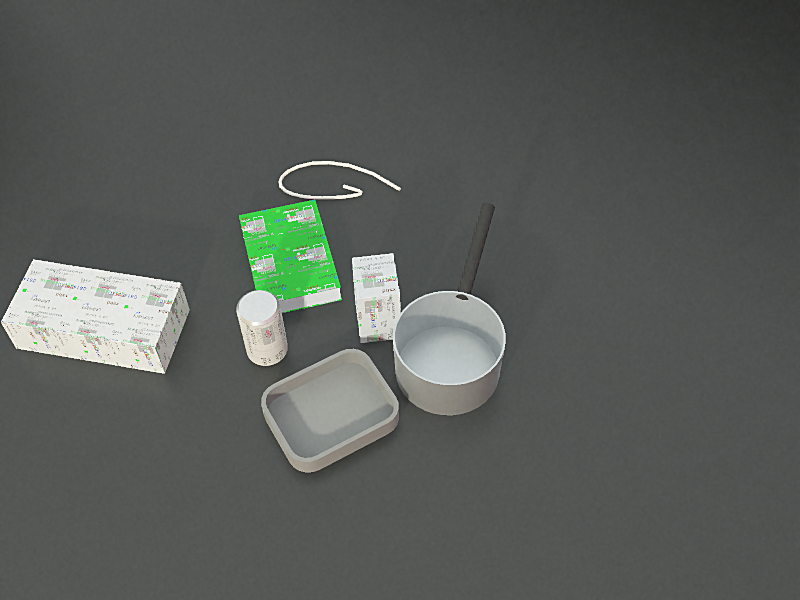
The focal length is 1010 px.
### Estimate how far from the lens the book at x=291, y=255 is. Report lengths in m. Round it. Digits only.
1.7

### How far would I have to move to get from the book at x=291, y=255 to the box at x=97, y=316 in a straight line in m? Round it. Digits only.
0.3

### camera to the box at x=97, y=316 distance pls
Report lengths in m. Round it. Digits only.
1.6

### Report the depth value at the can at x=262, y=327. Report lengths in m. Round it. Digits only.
1.5

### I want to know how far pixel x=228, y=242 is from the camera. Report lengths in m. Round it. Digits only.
1.8

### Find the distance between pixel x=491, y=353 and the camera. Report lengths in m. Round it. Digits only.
1.6

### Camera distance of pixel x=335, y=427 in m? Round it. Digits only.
1.5

